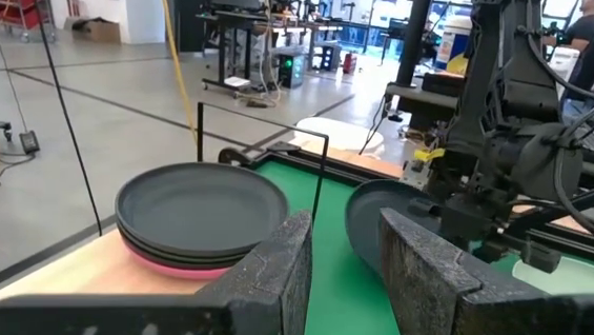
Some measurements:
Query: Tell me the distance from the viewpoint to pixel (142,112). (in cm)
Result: 341.6
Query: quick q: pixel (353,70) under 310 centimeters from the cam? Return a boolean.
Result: false
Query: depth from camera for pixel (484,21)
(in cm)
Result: 52.6
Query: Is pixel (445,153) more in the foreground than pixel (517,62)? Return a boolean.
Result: false
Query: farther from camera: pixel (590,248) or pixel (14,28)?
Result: pixel (14,28)
